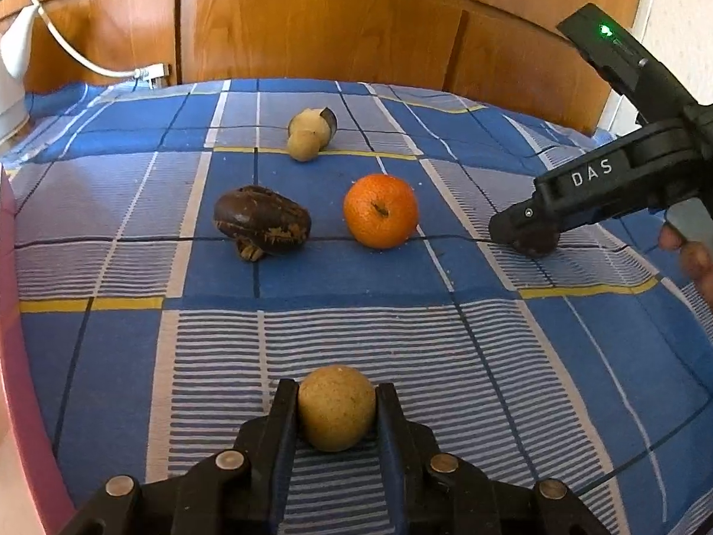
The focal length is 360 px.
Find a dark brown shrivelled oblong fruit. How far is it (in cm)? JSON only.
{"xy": [262, 222], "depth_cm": 15.4}
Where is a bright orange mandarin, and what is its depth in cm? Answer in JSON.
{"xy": [380, 210], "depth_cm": 17.3}
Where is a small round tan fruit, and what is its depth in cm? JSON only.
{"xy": [336, 407], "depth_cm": 10.4}
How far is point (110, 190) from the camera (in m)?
0.199
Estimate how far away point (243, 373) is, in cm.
13.0
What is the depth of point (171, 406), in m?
0.115
